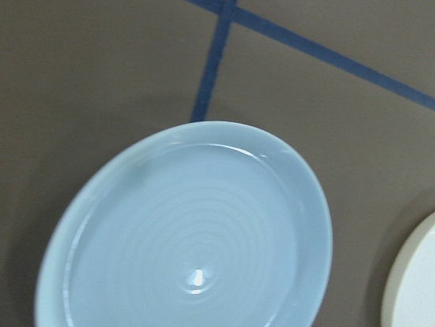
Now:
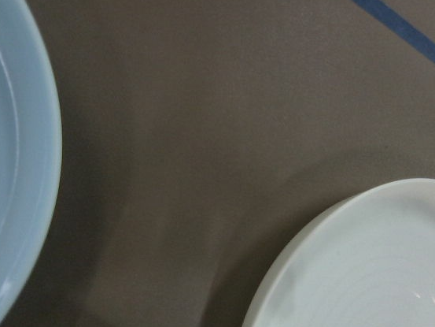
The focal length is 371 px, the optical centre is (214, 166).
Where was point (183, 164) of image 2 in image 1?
[358, 219]
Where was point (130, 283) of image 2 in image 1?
[343, 280]
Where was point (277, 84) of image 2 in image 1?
[394, 166]
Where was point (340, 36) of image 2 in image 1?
[420, 130]
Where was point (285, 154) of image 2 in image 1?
[399, 201]
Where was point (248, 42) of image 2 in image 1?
[380, 149]
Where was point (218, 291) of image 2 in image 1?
[377, 275]
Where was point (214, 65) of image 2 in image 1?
[367, 167]
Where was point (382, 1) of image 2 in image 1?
out of view
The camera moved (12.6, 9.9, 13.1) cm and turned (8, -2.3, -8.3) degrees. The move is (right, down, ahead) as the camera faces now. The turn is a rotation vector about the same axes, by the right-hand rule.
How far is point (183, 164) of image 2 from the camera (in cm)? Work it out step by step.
In image 1: (358, 219)
Lens distortion: small
With the camera's turn undone = (358, 219) rotated by (-8, 2.3, 8.3) degrees = (367, 297)
Disparity in x = 367 - 183 = 184 px
Pixels from centre = 367 - 214 = 153 px
Depth = (focal length * move right - pixels from centre * move ahead) / disparity = (371 * 12.6 - 153 * 13.1) / 184 = (4674.6 - 2004.3) / 184 = 2670.3 / 184 = 14.5 cm
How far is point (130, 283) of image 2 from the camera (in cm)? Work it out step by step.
In image 1: (343, 280)
Lens distortion: small
With the camera's turn undone = (343, 280) rotated by (-8, 2.3, 8.3) degrees = (345, 362)
Disparity in x = 345 - 130 = 215 px
Pixels from centre = 345 - 214 = 131 px
Depth = (focal length * move right - pixels from centre * move ahead) / disparity = (371 * 12.6 - 131 * 13.1) / 215 = (4674.6 - 1716.1) / 215 = 2958.5 / 215 = 13.8 cm
